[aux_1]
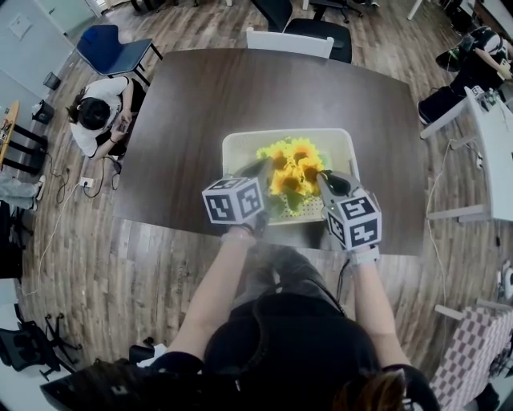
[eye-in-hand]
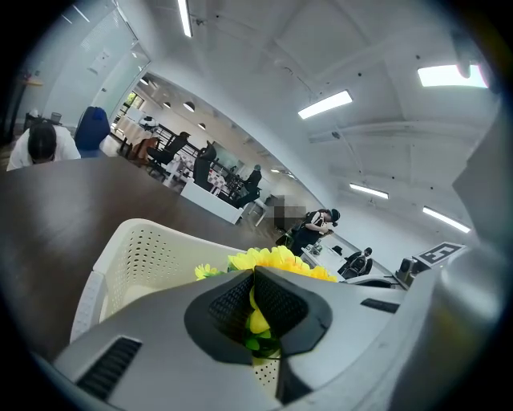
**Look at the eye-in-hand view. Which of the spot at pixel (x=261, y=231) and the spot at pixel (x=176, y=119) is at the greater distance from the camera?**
The spot at pixel (x=176, y=119).

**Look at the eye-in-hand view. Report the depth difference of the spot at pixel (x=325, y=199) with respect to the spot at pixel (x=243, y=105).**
177 cm.

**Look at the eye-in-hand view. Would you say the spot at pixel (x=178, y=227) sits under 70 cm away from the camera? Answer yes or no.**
Yes.

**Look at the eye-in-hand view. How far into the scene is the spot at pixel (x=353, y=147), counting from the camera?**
248 cm.

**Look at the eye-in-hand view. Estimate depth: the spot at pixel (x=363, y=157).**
242 cm.

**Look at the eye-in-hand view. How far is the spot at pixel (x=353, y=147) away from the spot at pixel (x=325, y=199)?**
238 cm.

